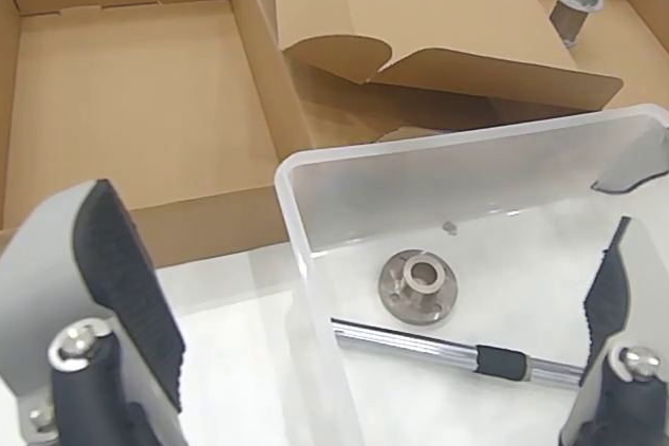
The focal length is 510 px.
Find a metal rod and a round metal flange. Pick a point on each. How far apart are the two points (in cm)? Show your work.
Metal rod: at (422, 348), depth ≈ 33.6 cm
Round metal flange: at (417, 286), depth ≈ 35.1 cm
Gap in the image plane ≈ 3.8 cm
Depth gap = 35.1 - 33.6 = 1.5 cm
Total distance = √(gap in the image plane² + depth gap²) = √(3.8² + 1.5²) = 4.1 cm
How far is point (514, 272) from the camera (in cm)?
39.3
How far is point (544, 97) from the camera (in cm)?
37.4
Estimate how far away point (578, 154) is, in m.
0.393
